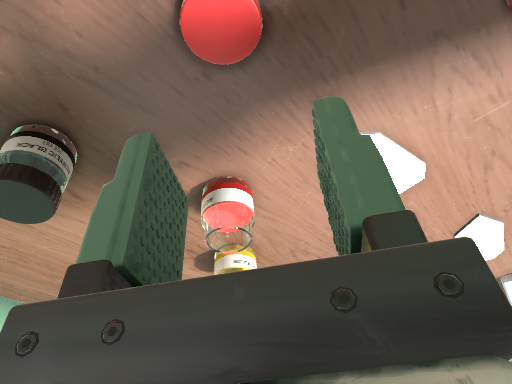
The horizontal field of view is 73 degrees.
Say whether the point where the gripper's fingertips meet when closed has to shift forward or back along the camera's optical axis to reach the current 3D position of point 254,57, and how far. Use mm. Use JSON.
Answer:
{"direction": "forward", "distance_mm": 47}

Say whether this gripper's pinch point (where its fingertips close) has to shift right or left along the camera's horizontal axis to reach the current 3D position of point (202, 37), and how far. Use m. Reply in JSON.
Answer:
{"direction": "left", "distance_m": 0.019}

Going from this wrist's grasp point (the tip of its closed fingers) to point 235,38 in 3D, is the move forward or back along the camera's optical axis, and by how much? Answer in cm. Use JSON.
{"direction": "forward", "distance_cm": 2.7}

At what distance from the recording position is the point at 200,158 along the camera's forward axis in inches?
8.91

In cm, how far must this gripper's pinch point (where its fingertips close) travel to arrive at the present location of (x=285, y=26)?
7.8

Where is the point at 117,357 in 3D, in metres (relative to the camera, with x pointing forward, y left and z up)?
(0.062, 0.025, -0.030)

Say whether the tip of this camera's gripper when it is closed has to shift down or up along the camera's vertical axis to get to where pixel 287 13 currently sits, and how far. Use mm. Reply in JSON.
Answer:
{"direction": "up", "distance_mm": 70}

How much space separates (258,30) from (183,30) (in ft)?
0.109

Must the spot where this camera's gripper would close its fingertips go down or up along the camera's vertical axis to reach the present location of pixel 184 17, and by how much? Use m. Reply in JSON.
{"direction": "up", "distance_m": 0.062}

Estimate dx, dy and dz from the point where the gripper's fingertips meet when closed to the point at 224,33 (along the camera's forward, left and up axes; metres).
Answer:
(0.025, 0.009, 0.058)

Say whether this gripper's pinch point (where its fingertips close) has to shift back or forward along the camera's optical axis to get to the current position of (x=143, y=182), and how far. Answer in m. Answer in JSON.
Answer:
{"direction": "back", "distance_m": 0.026}

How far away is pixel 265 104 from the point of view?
199mm

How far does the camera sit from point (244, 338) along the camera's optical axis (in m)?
0.060

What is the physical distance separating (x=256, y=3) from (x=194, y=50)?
0.113 ft

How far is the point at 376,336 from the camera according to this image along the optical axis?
0.185 feet

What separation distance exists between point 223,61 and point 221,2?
0.026 m

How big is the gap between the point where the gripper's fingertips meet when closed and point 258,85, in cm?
7.4

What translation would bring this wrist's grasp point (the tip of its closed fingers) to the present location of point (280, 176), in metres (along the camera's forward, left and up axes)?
(0.113, -0.022, -0.002)

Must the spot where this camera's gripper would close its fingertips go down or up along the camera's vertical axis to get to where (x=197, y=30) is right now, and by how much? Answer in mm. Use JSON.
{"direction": "up", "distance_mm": 58}

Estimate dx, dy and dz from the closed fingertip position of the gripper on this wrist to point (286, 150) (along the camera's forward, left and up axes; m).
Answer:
(0.096, -0.025, 0.014)
